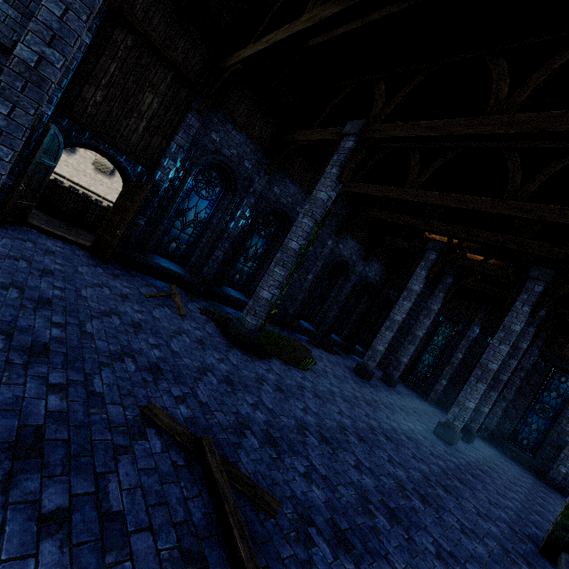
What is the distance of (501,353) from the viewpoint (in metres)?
10.3

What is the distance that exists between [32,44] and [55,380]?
463cm

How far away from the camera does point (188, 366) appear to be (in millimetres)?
5164

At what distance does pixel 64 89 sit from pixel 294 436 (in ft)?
31.1

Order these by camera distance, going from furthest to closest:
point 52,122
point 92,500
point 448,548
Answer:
point 52,122, point 448,548, point 92,500

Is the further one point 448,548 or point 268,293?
point 268,293

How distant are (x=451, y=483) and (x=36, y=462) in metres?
8.23

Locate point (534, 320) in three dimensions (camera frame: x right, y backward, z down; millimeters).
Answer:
(10934, -12430, 1573)

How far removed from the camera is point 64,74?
6.79 m

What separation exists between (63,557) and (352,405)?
7.61m

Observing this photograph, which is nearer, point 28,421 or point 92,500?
point 92,500

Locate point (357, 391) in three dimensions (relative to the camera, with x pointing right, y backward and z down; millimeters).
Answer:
(2679, -10391, 3913)

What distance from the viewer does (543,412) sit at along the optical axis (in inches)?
588

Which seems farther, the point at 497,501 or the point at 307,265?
the point at 307,265

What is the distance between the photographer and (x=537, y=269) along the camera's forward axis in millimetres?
10469

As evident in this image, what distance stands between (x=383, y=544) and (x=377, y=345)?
33.9 ft

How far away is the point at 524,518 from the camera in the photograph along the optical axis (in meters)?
7.26

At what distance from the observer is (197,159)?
9.15m

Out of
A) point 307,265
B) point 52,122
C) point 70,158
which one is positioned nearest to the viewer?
point 52,122

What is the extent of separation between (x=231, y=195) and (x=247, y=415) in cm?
785

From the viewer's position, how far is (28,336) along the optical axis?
363cm

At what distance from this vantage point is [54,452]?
243cm

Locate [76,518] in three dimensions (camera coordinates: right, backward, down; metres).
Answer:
(-1.52, -2.08, 1.71)
